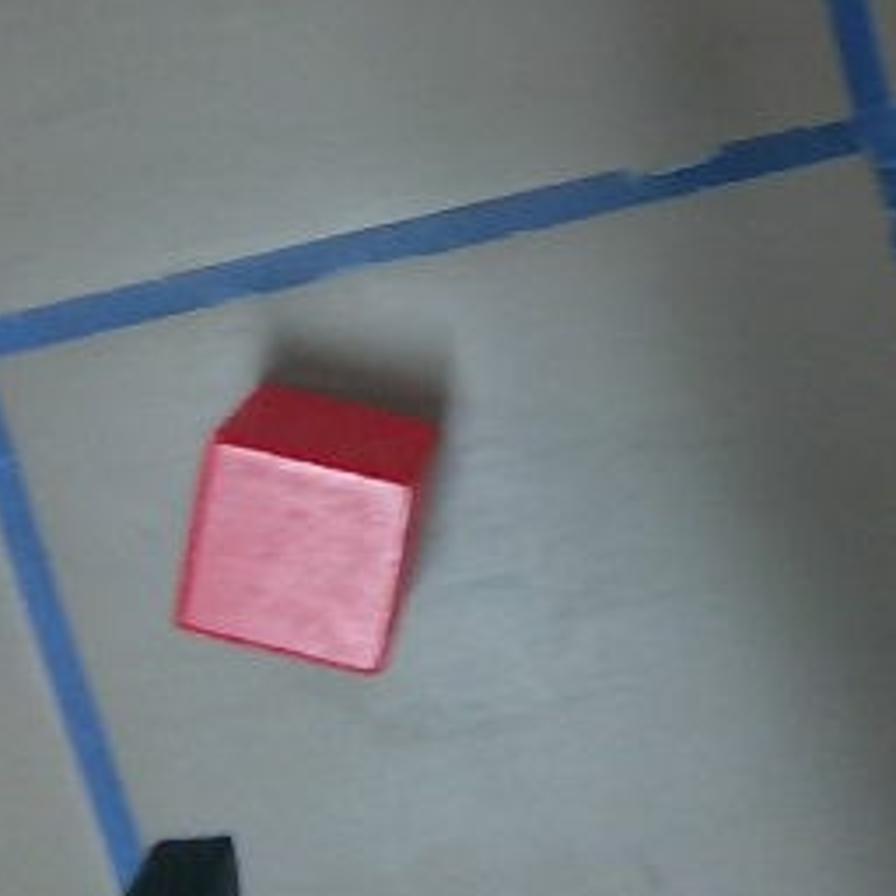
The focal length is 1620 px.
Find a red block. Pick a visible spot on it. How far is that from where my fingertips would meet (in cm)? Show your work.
Where the fingertips would meet: pixel (723, 865), depth ~ 16.0 cm
Red block: pixel (313, 477), depth ~ 36.5 cm
Forward = object depth - fingertip depth = 36.5 - 16.0 = 20.5 cm
Right of the fingertips ~ -7.6 cm
Down from the fingertips ~ -1.4 cm
Distance = sqrt(forward**2 + right**2 + down**2) = sqrt(20.5**2 + (-7.6)**2 + (-1.4)**2) = 21.9 cm
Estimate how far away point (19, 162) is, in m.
0.404
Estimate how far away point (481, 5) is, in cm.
39.7
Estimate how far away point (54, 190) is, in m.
0.405
